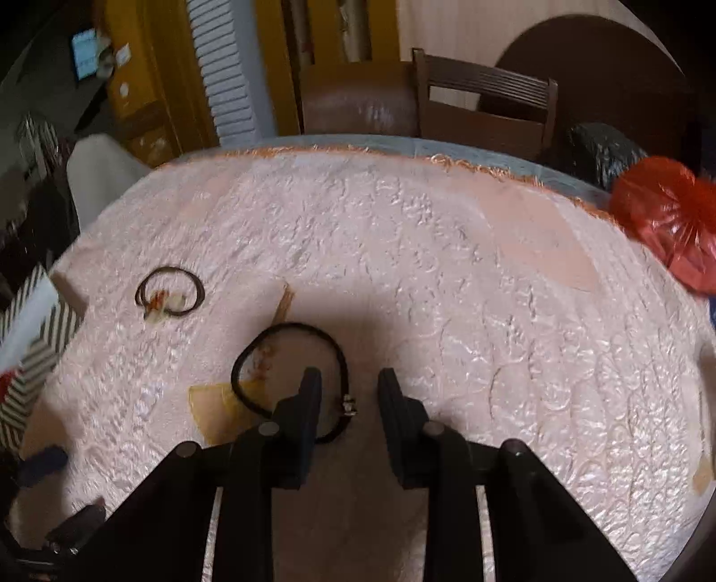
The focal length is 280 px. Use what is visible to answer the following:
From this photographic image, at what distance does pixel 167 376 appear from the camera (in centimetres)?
13.5

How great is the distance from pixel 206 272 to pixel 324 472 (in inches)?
6.36

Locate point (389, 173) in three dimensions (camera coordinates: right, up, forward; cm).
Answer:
(4.6, 13.7, 25.8)

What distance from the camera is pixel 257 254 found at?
194mm

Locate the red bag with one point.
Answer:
[667,228]

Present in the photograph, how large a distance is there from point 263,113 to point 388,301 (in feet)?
3.327

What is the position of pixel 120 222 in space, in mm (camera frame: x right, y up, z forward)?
(-332, 123, 289)

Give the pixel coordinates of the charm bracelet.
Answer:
(170,293)

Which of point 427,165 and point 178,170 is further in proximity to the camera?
point 178,170

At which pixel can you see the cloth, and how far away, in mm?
(448, 268), 169 mm

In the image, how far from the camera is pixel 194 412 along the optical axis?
122 mm

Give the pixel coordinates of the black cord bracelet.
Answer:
(291, 358)

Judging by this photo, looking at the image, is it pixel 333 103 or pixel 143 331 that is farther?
pixel 333 103

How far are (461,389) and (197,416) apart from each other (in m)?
0.134

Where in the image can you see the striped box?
[40, 354]

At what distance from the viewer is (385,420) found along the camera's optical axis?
0.094m

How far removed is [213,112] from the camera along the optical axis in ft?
2.461

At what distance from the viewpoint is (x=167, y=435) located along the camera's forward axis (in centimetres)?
11.3

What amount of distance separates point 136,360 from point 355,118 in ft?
2.591

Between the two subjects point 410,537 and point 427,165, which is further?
point 427,165

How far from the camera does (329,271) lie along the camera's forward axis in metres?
0.176

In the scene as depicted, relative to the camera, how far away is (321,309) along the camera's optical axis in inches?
6.20
